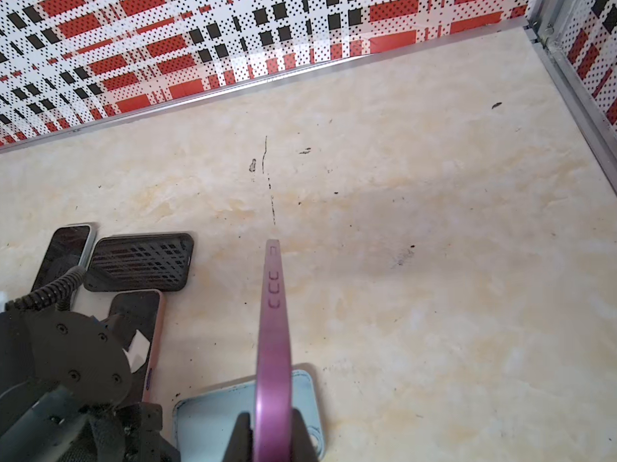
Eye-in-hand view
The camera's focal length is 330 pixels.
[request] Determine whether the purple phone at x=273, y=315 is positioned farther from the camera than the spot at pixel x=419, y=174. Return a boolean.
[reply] False
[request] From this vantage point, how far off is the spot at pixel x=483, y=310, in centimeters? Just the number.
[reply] 33.1
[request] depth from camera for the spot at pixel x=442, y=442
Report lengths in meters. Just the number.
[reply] 0.285
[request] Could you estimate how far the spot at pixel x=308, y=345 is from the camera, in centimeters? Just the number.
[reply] 33.7
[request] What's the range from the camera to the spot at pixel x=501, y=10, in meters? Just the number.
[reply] 0.526
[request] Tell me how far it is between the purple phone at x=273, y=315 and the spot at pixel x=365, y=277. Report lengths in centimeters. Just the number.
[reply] 28.4
